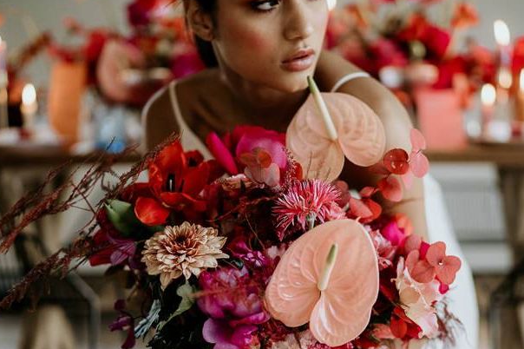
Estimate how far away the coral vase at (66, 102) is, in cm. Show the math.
Endpoints: (76, 60), (67, 146)
True size ≈ 31.1 cm
Size in pixels = sqrt((76 - 67)^2 + (146 - 60)^2) = 86 px
Focal length ≈ 730 px
Depth = focal length * true size / size in pixels = 730 * 31.1 / 86 = 264.0 cm
